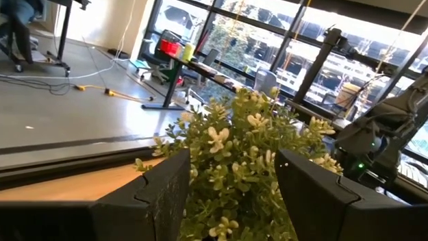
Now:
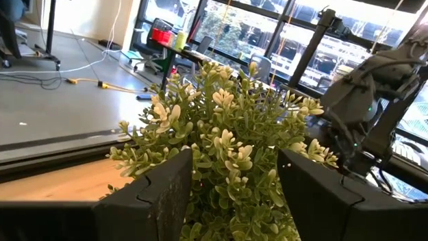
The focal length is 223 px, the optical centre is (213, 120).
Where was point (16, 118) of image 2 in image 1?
[22, 121]
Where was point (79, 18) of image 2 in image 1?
[90, 27]
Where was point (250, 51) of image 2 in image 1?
[256, 65]
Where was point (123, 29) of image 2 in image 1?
[133, 39]
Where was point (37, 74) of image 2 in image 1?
[47, 79]
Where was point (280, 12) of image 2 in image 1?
[286, 28]
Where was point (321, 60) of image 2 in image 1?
[326, 76]
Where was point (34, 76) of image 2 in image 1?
[44, 81]
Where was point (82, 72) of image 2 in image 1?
[90, 79]
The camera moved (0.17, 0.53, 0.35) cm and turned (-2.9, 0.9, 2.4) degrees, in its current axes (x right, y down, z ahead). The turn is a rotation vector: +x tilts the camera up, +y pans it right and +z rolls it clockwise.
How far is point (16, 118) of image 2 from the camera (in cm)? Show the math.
In image 1: (22, 121)
Lens distortion: small
Without the rotation = (22, 121) rotated by (2.9, -0.9, -2.4) degrees = (16, 118)
Shift in x = 16 − 16 = 0 px, too small to triangulate
Estimated depth ≈ 190.8 cm
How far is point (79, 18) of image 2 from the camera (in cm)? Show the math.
In image 1: (90, 27)
Lens distortion: small
Without the rotation = (90, 27) rotated by (2.9, -0.9, -2.4) degrees = (78, 18)
Shift in x = 78 − 79 = -1 px, too small to triangulate
Estimated depth ≈ 431.6 cm
